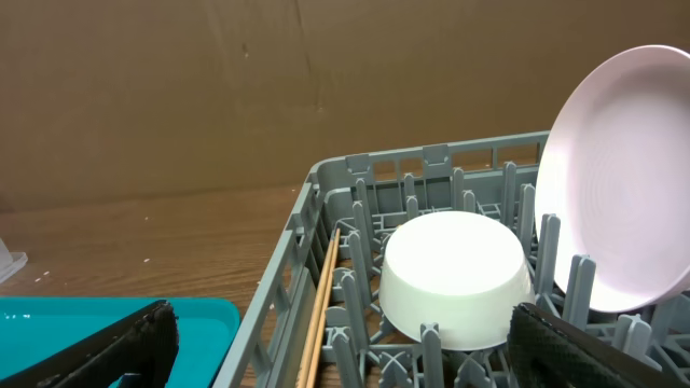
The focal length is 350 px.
- How far from the tips of my gripper is the wooden stick @ (329,285)?
- 0.267 m
- How much left-right adjustment before the fingers are lined up with the white shallow dish @ (615,172)?
- 0.205 m right
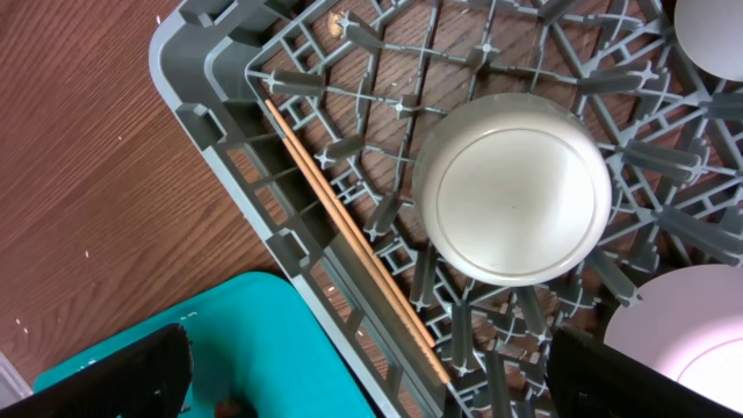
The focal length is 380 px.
- How far from the tips of my gripper is the white shallow dish @ (677,332)?
- 0.209 m
- How much left-right adjustment before the fingers are lined up with the chopstick @ (314,174)?
- 0.045 m left
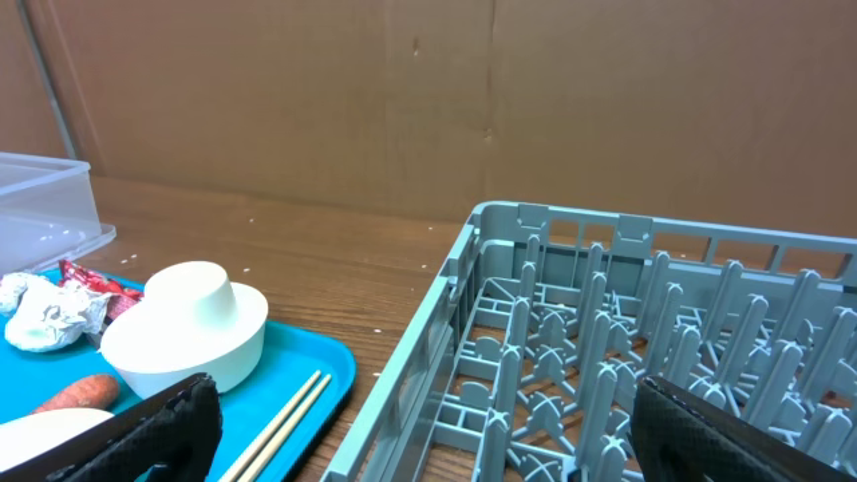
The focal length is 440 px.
- How far from the tips of my gripper is the white tissue @ (60,312)?
- 0.417 m
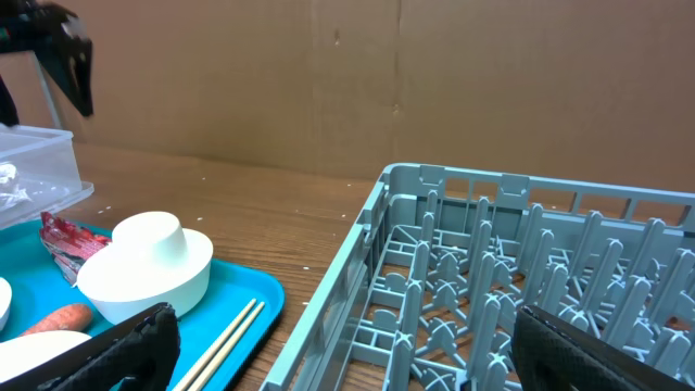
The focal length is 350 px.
- How far from the tips of my gripper is the bowl @ (148,270)?
- 0.288 m
